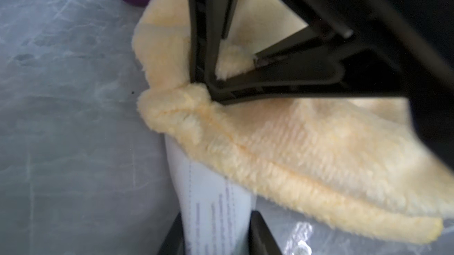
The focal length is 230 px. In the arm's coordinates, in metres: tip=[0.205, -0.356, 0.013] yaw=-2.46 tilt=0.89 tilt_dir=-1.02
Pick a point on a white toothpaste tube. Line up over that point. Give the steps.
White toothpaste tube: at (211, 204)
Going straight down, the gripper lands at: (222, 224)
Offset right in the image: about -0.007 m
Offset up in the image: about 0.007 m
Image right, in the arm's axes = (cos(yaw), sin(yaw)) = (cos(-2.46), sin(-2.46)) = (-0.777, -0.630)
Image up, in the arm's axes = (-sin(yaw), cos(yaw)) = (0.630, -0.777)
Move = offset right * image right + offset up * image up = -0.007 * (-0.777, -0.630) + 0.007 * (0.630, -0.777) = (0.010, -0.001) m
Target = tip + move = (0.205, -0.356) + (0.010, -0.001) = (0.215, -0.357) m
Length of the move = sqrt(0.010^2 + (-0.001)^2) = 0.010 m
Lined up before the move (within 0.02 m)? 0.010 < 0.02, so yes
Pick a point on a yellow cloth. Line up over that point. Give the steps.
Yellow cloth: at (308, 146)
Going straight down, the gripper lands at: (222, 224)
Offset right in the image: about 0.027 m
Offset up in the image: about 0.025 m
Image right, in the arm's axes = (cos(yaw), sin(yaw)) = (cos(-2.46), sin(-2.46)) = (-0.777, -0.630)
Image up, in the arm's axes = (-sin(yaw), cos(yaw)) = (0.630, -0.777)
Move = offset right * image right + offset up * image up = 0.027 * (-0.777, -0.630) + 0.025 * (0.630, -0.777) = (-0.005, -0.036) m
Target = tip + move = (0.205, -0.356) + (-0.005, -0.036) = (0.200, -0.392) m
Length of the move = sqrt((-0.005)^2 + (-0.036)^2) = 0.036 m
Lined up before the move (within 0.02 m)? 0.036 >= 0.02, so no
